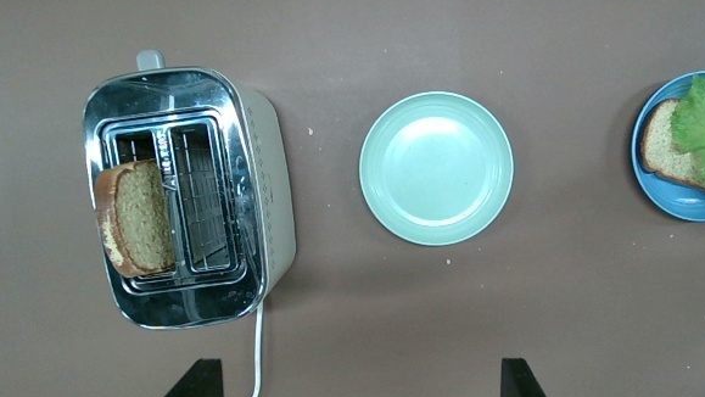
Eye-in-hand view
> If you ran np.fliplr on the photo, which side would the toaster appear on, left or right?
[A] left
[B] right
B
> With pixel columns counted from the left edge, is the centre column minus the toaster's column negative or positive?
[A] positive
[B] negative
A
